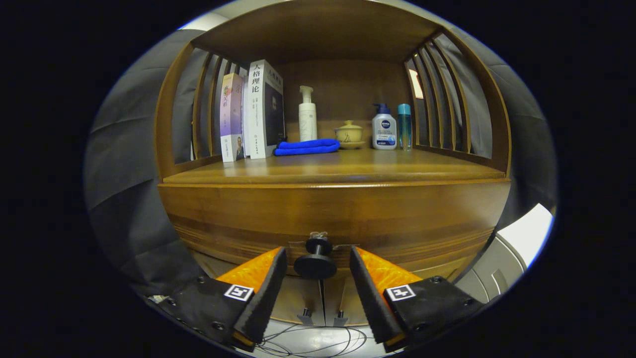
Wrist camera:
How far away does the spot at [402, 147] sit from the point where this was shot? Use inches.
Roughly 15.1 in from the viewpoint.
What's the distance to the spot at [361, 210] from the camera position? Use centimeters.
Close to 14.8 cm.
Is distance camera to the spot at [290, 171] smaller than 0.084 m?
No.
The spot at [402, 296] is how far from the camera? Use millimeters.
It's about 57 mm away.
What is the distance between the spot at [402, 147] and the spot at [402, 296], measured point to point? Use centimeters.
Roughly 41.2 cm in a straight line.
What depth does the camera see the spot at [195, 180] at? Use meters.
0.170 m.
